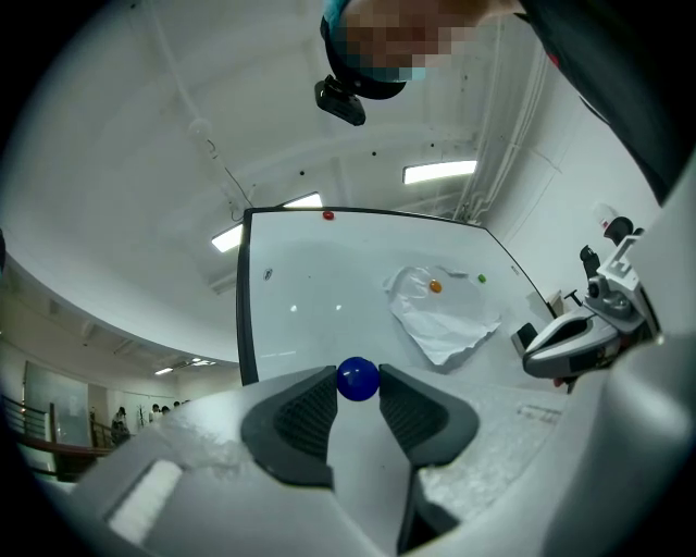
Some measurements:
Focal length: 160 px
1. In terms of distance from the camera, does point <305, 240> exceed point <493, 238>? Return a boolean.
false
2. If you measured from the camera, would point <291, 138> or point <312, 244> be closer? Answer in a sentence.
Depth-wise, of point <291, 138> and point <312, 244>, the nearer is point <312, 244>.
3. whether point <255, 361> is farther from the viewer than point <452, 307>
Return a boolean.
false
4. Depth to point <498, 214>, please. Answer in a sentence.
The camera sees point <498, 214> at a depth of 2.802 metres.
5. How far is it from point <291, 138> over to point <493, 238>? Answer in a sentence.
As the crow flies, point <291, 138> to point <493, 238> is 2.268 metres.
